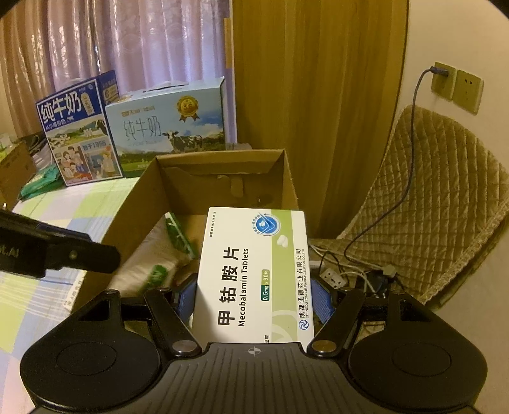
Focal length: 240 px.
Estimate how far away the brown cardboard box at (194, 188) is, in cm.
39.9
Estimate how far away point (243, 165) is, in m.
0.362
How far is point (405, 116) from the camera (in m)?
0.498
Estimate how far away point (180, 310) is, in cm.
9.7
